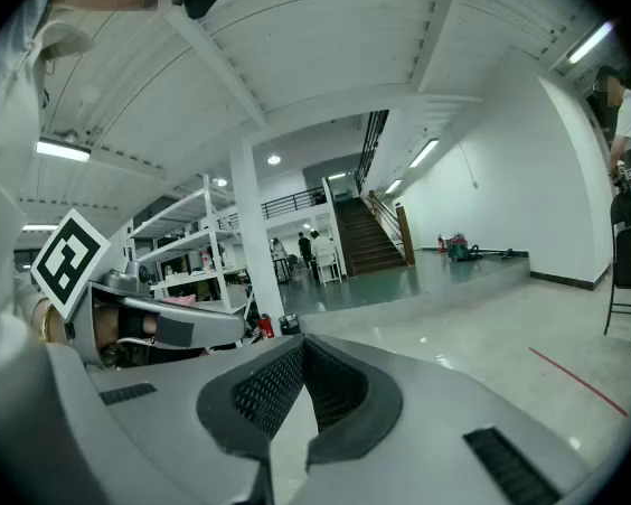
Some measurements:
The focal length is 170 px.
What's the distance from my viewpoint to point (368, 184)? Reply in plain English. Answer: That's 5.40 metres.
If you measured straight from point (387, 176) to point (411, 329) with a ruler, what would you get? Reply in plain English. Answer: About 4.69 metres, straight-line.
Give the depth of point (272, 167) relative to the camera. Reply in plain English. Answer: About 7.01 metres.
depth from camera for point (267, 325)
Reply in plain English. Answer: About 1.68 metres from the camera.
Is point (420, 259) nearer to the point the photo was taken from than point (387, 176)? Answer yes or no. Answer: yes
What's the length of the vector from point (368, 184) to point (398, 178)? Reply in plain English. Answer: About 1.01 metres.
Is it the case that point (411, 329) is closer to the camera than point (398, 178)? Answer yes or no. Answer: yes
